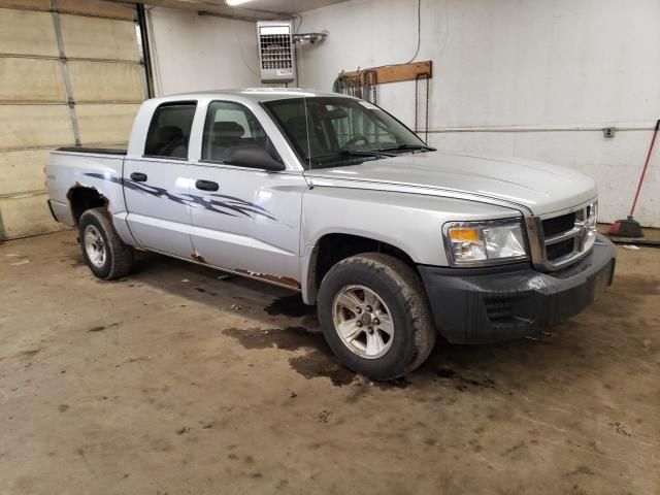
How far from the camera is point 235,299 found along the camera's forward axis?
168 inches

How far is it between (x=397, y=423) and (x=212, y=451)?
93 centimetres

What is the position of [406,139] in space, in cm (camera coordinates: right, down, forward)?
(62, -87, 388)

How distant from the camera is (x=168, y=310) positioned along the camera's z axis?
4.07 meters

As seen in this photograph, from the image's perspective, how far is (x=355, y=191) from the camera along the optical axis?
2.77 meters

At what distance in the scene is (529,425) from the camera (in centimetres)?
241

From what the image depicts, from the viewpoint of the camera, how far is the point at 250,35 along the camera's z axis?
9.45m

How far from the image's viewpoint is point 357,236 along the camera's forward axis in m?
2.87

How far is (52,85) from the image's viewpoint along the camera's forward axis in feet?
24.2

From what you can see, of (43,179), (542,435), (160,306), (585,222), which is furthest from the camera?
(43,179)

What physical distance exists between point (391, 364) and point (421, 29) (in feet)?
21.8

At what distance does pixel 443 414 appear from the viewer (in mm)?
2527

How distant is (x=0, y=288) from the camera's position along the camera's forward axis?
16.0 ft

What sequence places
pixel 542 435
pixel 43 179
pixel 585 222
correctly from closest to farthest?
1. pixel 542 435
2. pixel 585 222
3. pixel 43 179

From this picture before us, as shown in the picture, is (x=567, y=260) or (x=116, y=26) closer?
(x=567, y=260)

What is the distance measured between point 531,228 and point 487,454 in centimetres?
111

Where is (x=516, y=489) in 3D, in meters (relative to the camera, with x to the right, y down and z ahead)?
(0.78, 1.01, 2.01)

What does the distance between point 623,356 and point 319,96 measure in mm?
2792

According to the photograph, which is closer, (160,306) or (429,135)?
(160,306)

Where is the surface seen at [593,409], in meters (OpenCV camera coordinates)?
(1.38, 0.85, 2.52)

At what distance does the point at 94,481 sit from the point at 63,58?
24.0 feet

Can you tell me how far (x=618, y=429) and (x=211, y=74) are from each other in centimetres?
866

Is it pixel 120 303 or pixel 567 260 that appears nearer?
pixel 567 260
